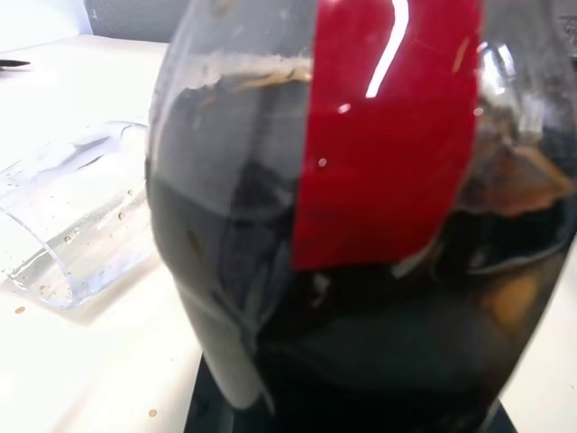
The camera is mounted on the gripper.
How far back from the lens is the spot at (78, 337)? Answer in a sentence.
From the viewpoint of this photo, the spot at (78, 337) is 0.16 metres away.
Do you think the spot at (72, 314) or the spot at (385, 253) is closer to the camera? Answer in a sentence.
Looking at the spot at (72, 314) and the spot at (385, 253), what sits nearer the lens is the spot at (385, 253).
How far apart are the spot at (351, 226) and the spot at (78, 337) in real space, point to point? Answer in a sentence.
In the real scene, the spot at (351, 226) and the spot at (78, 337) are separated by 0.14 metres, point to point.
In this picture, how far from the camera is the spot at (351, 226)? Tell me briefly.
The depth at the spot at (351, 226) is 0.09 metres.
